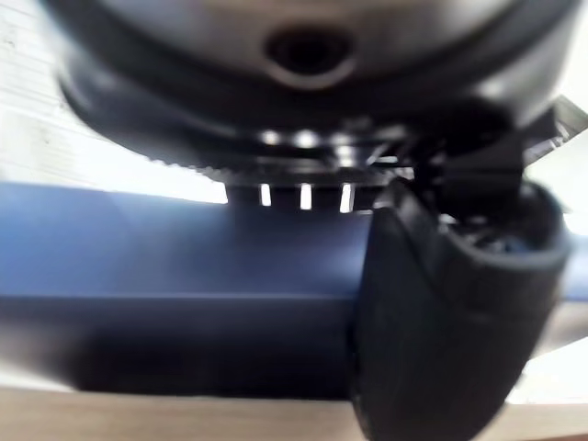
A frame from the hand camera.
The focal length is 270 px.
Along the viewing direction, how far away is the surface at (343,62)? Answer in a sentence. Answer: The range from the camera to the surface at (343,62) is 4.4 centimeters.
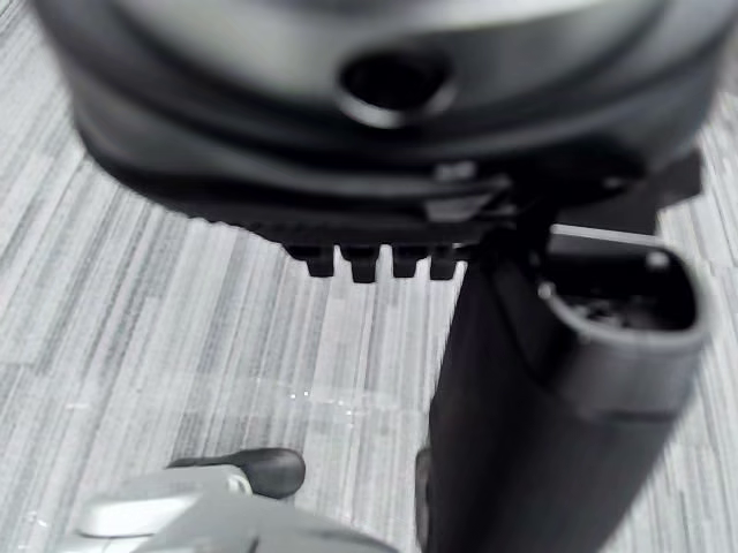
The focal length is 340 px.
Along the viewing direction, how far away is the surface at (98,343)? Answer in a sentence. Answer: The range from the camera to the surface at (98,343) is 55.7 centimeters.
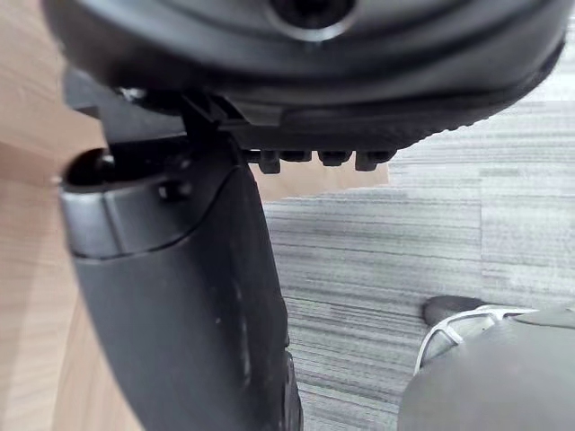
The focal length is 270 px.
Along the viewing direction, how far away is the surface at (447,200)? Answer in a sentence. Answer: The range from the camera to the surface at (447,200) is 53.2 centimeters.
